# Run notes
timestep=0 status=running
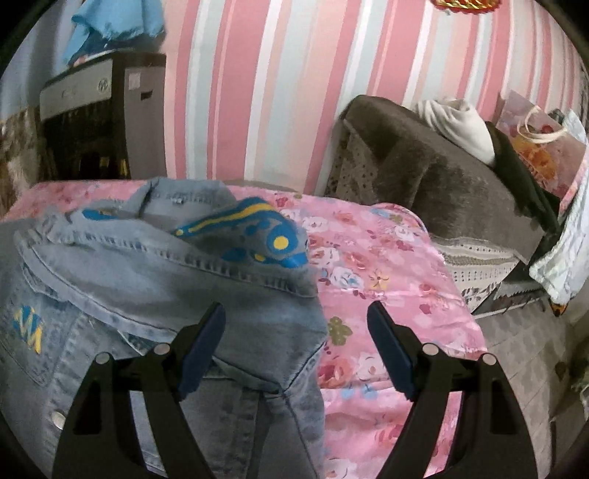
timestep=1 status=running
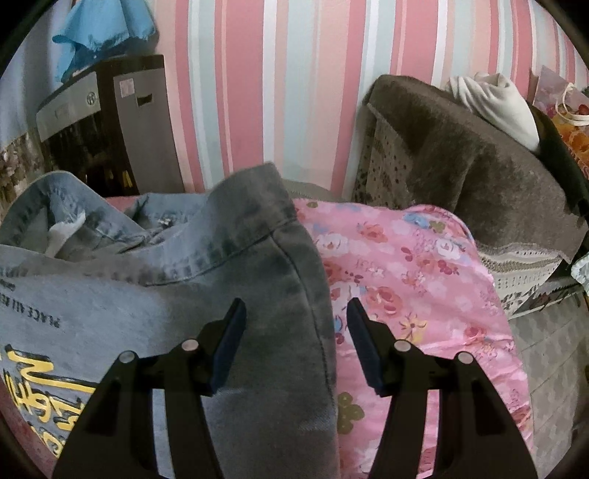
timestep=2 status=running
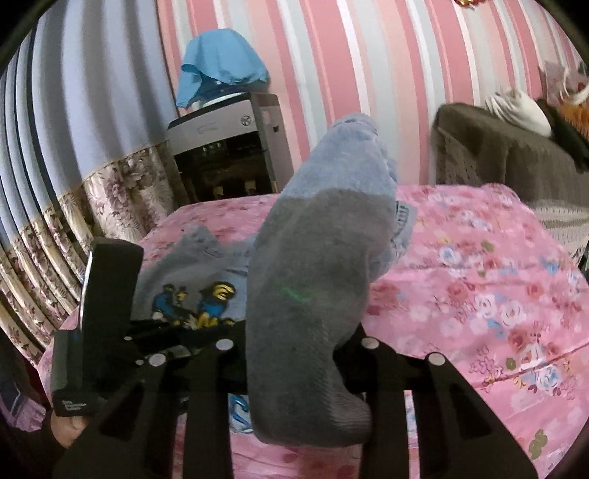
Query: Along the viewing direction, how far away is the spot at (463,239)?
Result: 11.4 inches.
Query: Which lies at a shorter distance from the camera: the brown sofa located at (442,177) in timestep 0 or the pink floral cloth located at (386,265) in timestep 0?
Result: The pink floral cloth.
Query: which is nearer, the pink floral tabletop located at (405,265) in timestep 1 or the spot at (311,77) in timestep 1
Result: The pink floral tabletop located at (405,265) in timestep 1.
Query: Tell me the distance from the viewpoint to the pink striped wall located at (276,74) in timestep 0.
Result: 23.1 inches.
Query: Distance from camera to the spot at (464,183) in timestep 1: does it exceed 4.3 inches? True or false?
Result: True.
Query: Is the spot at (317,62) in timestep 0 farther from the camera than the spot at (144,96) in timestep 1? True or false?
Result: True.
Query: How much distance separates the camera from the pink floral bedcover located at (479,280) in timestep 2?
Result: 8.5 inches.
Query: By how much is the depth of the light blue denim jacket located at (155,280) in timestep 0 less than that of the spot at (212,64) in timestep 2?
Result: 16.1 inches.
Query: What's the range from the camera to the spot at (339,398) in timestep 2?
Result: 2.4 inches.
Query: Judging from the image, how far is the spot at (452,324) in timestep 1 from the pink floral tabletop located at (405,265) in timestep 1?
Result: 3.3 inches.
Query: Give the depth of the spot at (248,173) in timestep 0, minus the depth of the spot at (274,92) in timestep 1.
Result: 10.0 inches.
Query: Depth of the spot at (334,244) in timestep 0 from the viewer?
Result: 11.8 inches.
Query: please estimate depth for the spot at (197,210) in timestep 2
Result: 24.4 inches.
